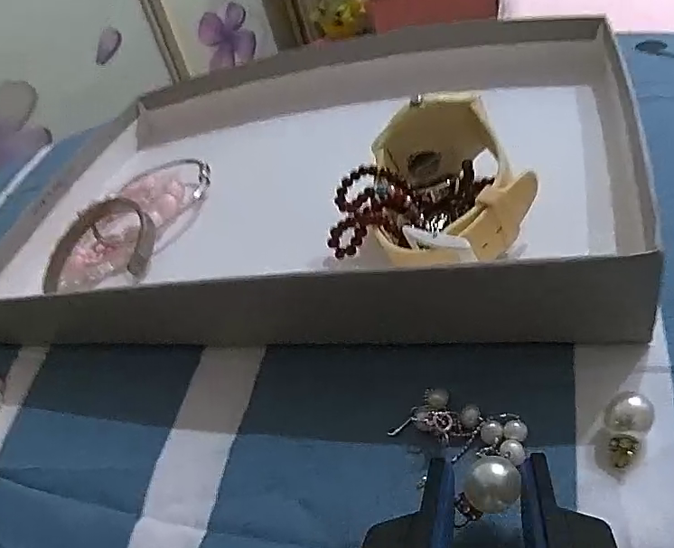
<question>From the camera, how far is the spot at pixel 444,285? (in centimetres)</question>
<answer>14.5 cm</answer>
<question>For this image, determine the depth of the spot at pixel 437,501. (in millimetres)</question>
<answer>99 mm</answer>
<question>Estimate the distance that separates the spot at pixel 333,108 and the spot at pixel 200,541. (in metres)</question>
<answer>0.254 m</answer>
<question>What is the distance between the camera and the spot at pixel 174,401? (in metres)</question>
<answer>0.191 m</answer>
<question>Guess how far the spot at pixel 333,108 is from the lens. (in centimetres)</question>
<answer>32.7 cm</answer>
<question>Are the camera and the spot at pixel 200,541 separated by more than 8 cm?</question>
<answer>yes</answer>
